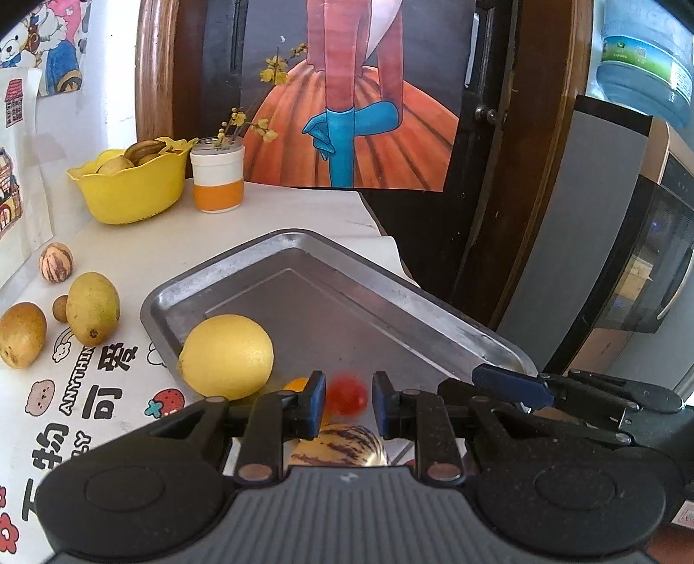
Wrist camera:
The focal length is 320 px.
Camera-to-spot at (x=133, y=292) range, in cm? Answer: 27.3 centimeters
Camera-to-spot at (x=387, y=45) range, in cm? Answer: 60.4 centimeters
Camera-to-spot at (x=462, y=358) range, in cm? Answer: 23.7 centimeters
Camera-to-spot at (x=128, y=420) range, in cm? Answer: 16.7 centimeters
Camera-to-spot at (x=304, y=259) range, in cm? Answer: 33.1 centimeters
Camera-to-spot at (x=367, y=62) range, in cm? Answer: 62.6 centimeters
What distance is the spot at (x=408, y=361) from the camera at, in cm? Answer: 23.5 centimeters
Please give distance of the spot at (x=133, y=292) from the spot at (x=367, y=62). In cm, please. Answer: 72.3 centimeters
